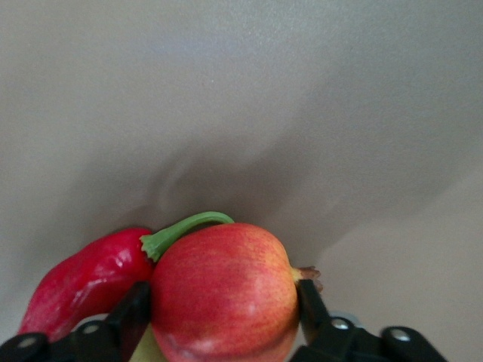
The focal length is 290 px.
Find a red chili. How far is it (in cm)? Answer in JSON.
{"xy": [87, 280], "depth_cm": 14.5}
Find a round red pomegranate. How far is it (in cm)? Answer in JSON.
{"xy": [226, 294], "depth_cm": 12.5}
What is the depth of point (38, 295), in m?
0.151
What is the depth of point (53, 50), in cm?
14.8
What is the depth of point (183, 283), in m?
0.131
